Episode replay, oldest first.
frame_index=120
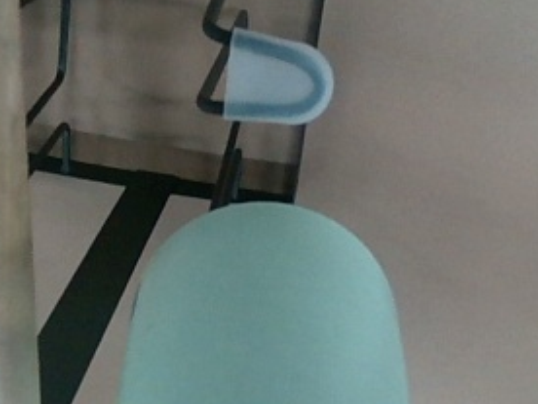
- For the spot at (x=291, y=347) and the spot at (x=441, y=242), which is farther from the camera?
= spot at (x=441, y=242)
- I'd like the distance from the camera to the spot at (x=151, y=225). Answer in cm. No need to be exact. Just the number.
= 32
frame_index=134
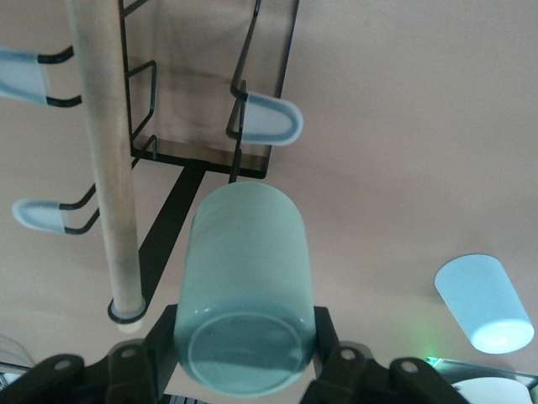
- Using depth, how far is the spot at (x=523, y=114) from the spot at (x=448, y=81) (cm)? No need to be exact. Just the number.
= 8
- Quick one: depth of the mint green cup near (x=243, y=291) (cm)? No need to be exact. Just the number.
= 12
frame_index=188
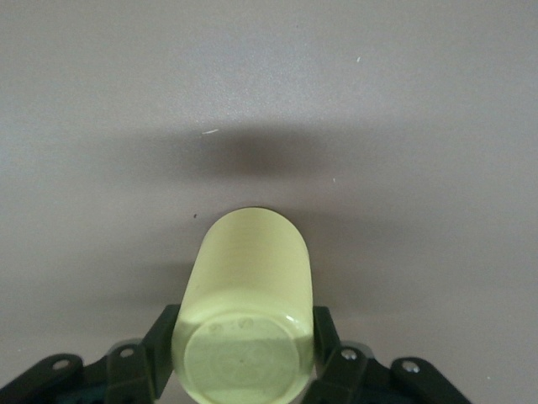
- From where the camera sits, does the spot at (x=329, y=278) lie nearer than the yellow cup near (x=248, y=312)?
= no
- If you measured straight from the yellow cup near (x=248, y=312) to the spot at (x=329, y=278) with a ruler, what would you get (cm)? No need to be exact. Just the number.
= 10
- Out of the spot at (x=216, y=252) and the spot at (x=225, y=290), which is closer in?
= spot at (x=225, y=290)
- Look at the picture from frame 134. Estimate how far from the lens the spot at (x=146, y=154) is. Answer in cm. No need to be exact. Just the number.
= 31
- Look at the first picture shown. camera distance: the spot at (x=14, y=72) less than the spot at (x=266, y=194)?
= yes
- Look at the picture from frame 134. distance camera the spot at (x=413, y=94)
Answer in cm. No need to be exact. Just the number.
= 27
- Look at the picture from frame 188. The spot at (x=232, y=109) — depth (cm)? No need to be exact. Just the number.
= 19
